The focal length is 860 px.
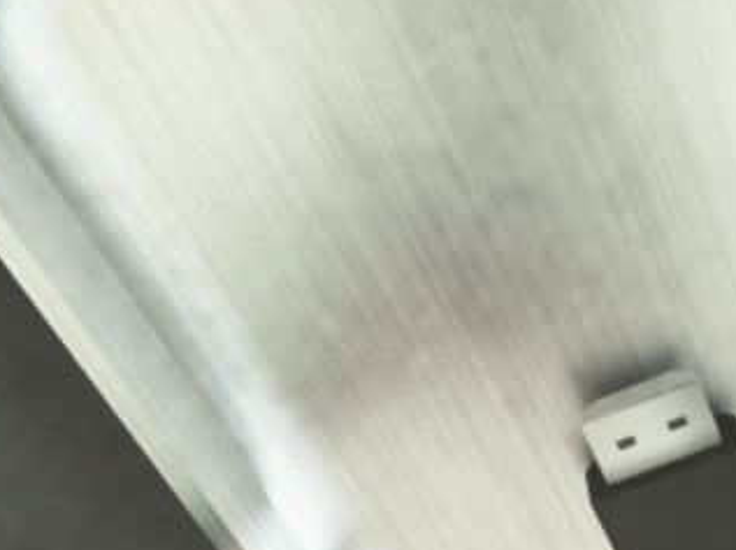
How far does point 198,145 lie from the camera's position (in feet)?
0.319

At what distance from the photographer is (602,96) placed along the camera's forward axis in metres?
0.089

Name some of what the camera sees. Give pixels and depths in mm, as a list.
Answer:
- plug (683, 507): 93 mm
- tray (484, 221): 95 mm

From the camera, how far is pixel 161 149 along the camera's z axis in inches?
3.86

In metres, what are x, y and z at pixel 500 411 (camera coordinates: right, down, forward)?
(0.016, 0.017, 0.103)

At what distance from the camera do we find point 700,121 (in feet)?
0.290

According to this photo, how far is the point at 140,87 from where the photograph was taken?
0.096 metres

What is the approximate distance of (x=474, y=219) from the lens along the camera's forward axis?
0.313 feet

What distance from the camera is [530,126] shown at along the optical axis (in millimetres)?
91

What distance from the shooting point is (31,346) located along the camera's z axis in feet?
0.367
